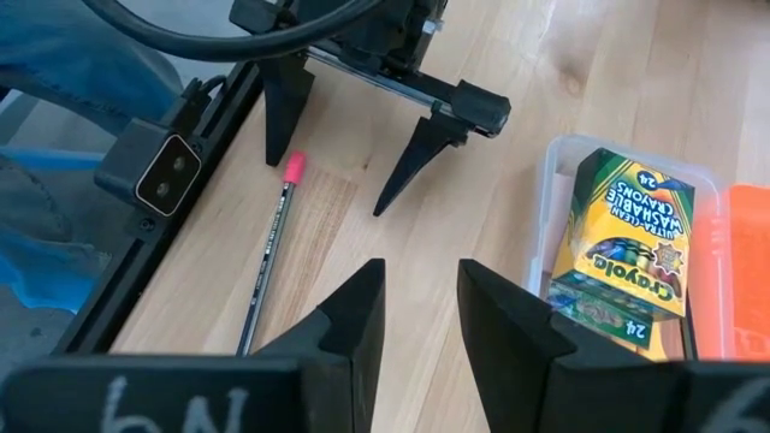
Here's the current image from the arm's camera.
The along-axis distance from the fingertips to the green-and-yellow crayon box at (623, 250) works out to 12.5 centimeters.
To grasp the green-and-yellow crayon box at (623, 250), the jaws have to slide right.
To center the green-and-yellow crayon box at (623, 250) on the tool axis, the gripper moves 14.0 centimeters to the right and 5.0 centimeters down.
